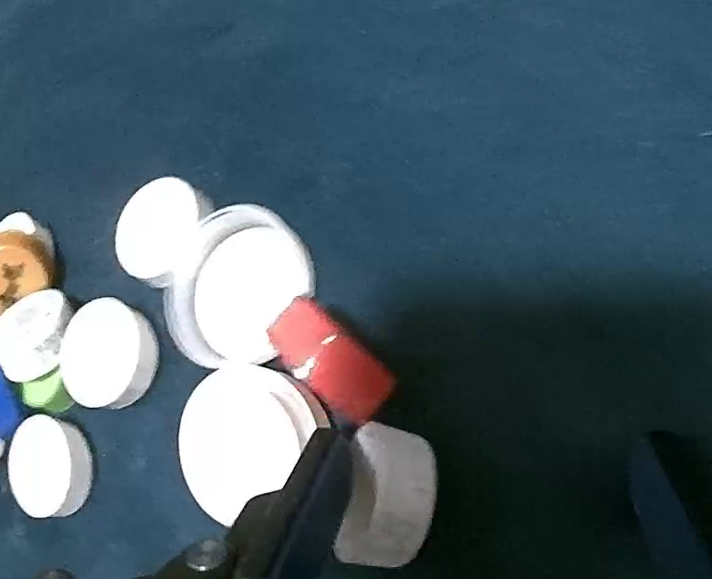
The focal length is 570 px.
> Guess how far the point at (94,301) is from the lens. Report lengths in cm.
16.0 centimetres
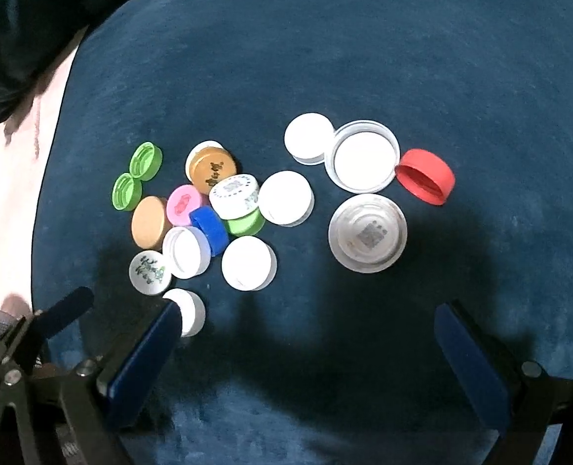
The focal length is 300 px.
> Guess how far the point at (165,265) is from the lens. Report lengths in cm.
18.1 centimetres
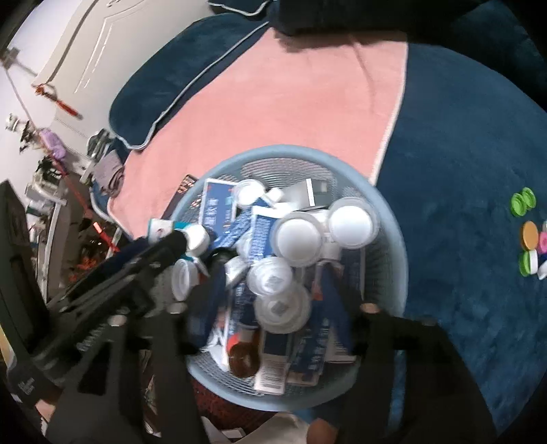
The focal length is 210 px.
> Guess how far the point at (126,222) is from the lens. Report lengths in cm.
43.3 centimetres
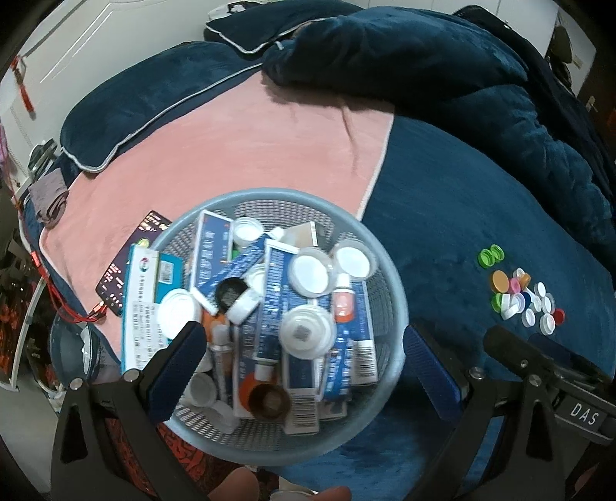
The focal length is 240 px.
> Guess how far the point at (135,371) is from the lens. Report lengths in cm.
6.2 centimetres
